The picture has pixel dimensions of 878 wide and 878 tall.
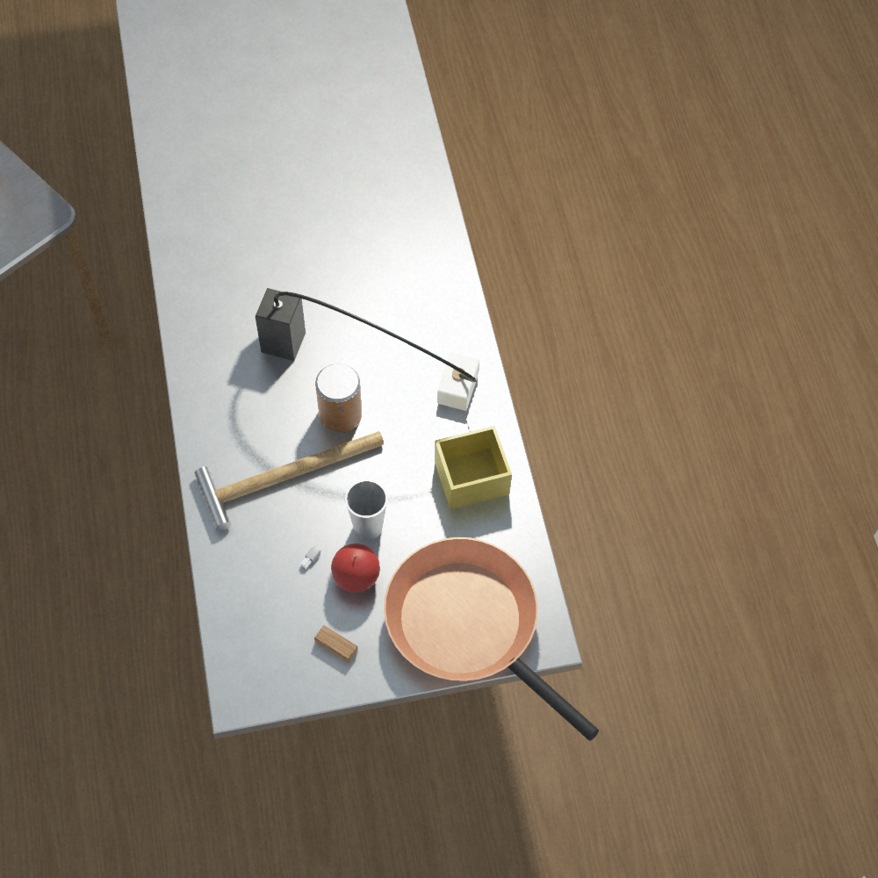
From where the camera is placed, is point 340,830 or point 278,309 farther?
point 340,830

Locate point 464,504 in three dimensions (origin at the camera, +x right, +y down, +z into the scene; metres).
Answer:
(0.041, 0.107, 2.362)

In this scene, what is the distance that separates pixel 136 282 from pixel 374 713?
123.9 cm

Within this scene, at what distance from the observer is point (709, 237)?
359.3 cm

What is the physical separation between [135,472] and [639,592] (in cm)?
115.7

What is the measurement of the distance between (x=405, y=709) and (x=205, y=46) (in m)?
1.406

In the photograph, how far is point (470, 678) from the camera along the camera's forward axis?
217.8 centimetres

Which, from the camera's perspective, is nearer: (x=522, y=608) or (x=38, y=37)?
(x=522, y=608)

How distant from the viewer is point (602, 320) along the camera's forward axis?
346.7 centimetres

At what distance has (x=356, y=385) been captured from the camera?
2.350m

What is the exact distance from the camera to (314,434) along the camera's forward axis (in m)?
2.430

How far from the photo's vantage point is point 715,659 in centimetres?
305.1

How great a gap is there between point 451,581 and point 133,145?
1.902 meters

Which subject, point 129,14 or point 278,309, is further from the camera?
point 129,14

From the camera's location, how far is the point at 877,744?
9.733 ft

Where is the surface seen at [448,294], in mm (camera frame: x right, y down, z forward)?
(16, -259, 2573)

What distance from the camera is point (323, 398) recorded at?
2.342m
